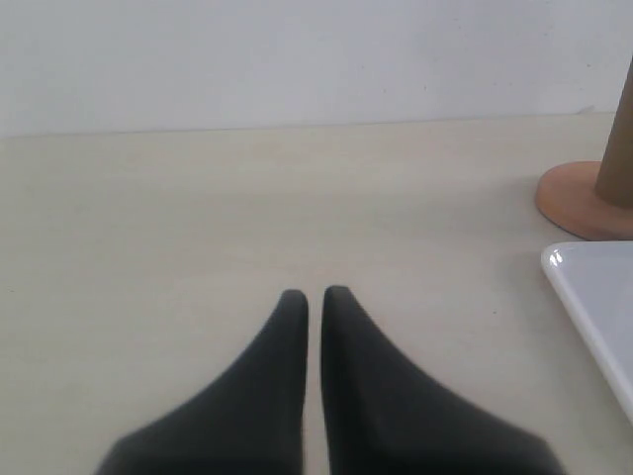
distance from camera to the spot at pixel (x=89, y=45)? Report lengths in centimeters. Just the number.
61.7
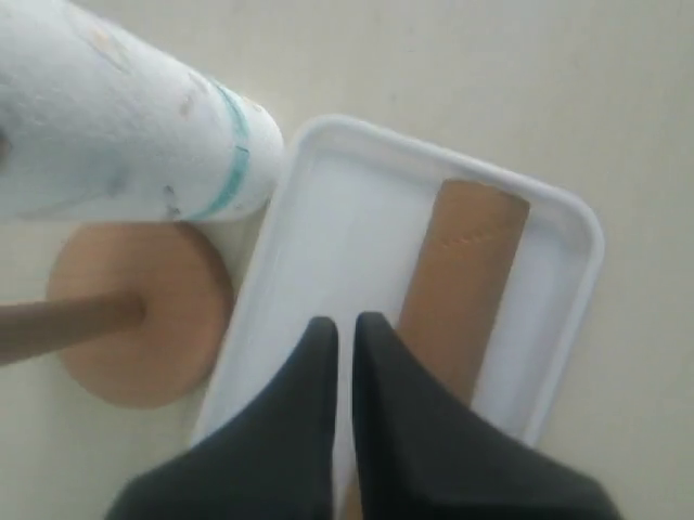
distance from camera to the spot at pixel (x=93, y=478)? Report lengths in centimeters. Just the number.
38.2
